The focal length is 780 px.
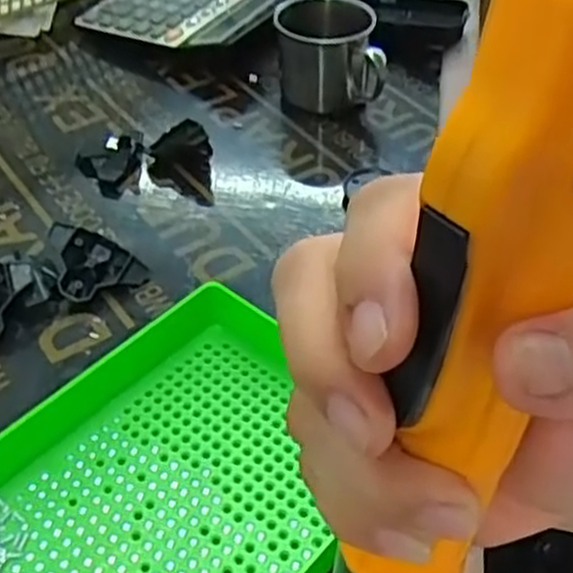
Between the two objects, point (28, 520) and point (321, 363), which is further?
point (28, 520)

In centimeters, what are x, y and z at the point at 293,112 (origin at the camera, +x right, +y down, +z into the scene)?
(0.6, -13.4, 60.2)

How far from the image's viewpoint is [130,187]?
21.43 inches

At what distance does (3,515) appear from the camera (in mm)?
365

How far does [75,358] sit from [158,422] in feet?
0.25

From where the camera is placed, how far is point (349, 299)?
151 millimetres

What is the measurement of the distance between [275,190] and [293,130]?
0.246ft

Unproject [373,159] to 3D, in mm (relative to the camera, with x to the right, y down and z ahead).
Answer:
(63, -92, 566)

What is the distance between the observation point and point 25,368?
0.44 meters

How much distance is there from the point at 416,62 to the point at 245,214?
0.769 ft

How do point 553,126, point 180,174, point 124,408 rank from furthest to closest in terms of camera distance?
1. point 180,174
2. point 124,408
3. point 553,126

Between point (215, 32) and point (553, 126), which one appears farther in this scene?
point (215, 32)

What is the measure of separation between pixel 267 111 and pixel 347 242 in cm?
46.9

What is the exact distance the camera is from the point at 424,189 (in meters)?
0.14

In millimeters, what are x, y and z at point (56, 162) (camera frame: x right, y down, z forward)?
(-160, -86, 564)

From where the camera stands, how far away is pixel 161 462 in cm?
38.3

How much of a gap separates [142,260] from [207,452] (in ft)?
0.50

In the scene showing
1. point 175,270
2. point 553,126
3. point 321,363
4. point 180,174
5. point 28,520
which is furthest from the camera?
point 180,174

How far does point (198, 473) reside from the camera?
1.244 feet

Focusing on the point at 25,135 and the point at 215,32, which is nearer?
the point at 25,135

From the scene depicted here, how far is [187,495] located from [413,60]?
0.43 metres

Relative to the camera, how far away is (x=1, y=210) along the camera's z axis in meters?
0.53

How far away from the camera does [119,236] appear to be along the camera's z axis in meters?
0.51
